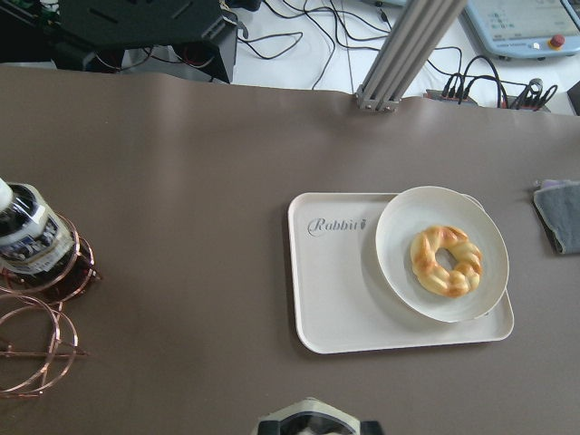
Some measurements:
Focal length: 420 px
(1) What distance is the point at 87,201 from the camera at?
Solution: 545 mm.
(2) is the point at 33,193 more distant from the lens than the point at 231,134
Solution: No.
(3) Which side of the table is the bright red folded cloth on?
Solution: The right, but it's grey, not red.
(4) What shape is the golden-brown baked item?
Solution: It is shaped like a ring.
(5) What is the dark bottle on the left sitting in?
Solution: The bottle is sitting in a copper-coloured wire holder.
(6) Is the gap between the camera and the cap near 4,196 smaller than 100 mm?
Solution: No.
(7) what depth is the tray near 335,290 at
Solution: 558 mm.
